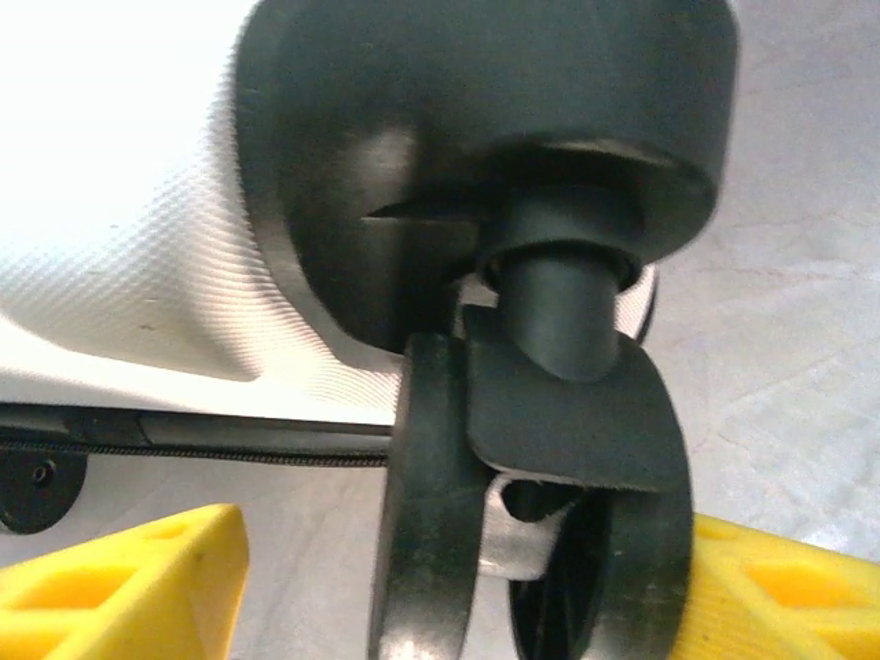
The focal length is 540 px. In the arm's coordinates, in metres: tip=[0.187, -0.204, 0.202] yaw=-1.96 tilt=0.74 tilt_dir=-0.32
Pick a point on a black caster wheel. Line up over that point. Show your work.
Black caster wheel: pixel (429, 516)
Where the gripper would land: (436, 536)
Gap right in the picture ≈ 0.000 m
Gap up in the picture ≈ 0.004 m
Picture right, in the arm's axes = (cos(yaw), sin(yaw)) = (cos(-1.96), sin(-1.96)) = (-0.379, -0.925)
Picture up, in the arm's axes = (-sin(yaw), cos(yaw)) = (0.925, -0.379)
Move = gap right × picture right + gap up × picture up = 0.000 × (-0.379, -0.925) + 0.004 × (0.925, -0.379) = (0.004, -0.002) m
Goal = tip + move = (0.187, -0.204) + (0.004, -0.002) = (0.191, -0.206) m
Length of the move = √(0.004² + (-0.002)²) = 0.004 m
Lined up before the move (within 0.02 m)? 0.004 < 0.02, so yes
